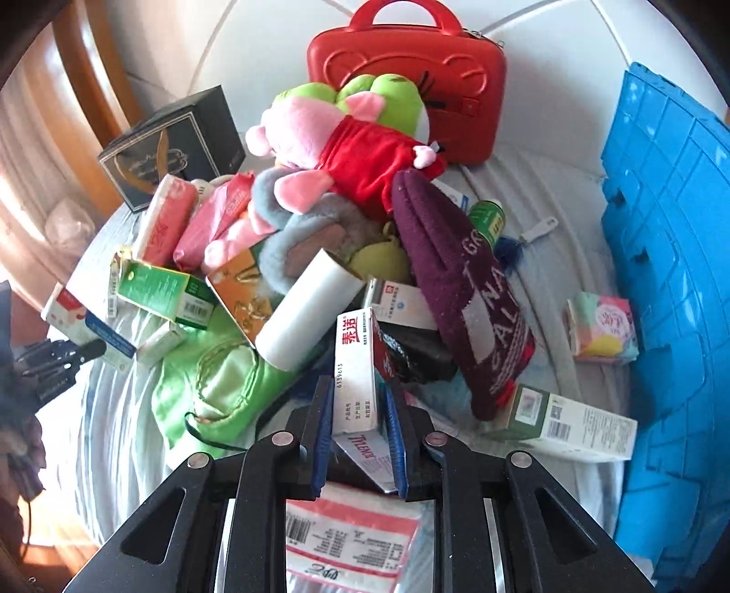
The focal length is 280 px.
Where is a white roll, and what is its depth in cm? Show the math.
Location: (325, 289)
Endpoints: (285, 297), (327, 330)
Size in pixels = √((327 - 285)² + (330 - 297)²) = 53 px
Real size ≈ 4.2 cm
Depth = focal length × real size / size in pixels = 280 × 4.2 / 53 = 22.2 cm
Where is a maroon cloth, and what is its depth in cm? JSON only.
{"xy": [472, 303], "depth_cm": 15.3}
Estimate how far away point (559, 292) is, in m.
0.28
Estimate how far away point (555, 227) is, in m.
0.33
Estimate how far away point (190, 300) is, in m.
0.26
